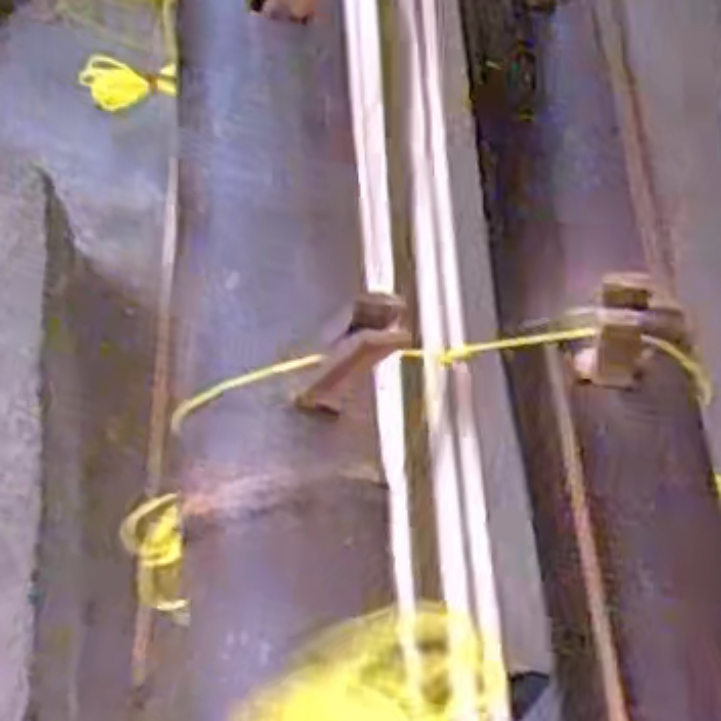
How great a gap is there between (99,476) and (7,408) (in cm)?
10.2

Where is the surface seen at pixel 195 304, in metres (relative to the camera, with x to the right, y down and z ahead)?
(-0.051, -0.018, 0.378)

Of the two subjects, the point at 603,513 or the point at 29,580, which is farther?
the point at 29,580

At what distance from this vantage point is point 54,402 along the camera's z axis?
1.08m

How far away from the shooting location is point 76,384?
3.599 ft

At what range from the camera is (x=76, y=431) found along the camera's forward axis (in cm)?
108.6

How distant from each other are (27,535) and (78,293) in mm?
227

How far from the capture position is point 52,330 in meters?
1.10

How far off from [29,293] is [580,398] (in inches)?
31.91

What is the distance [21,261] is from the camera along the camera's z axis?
43.01 inches

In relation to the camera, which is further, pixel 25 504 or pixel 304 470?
pixel 25 504

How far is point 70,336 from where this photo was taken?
1.11m

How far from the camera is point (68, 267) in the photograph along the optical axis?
3.700 feet

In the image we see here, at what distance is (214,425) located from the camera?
364 millimetres

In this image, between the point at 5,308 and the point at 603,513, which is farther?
the point at 5,308

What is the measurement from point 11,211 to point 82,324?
0.12m

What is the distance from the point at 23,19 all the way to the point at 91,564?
744 millimetres

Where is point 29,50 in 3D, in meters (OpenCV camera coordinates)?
(-0.399, -0.374, 1.443)

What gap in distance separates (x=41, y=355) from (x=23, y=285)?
2.56 inches

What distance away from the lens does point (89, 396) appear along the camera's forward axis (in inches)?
43.23

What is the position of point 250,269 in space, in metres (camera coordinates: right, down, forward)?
(-0.034, -0.028, 0.376)
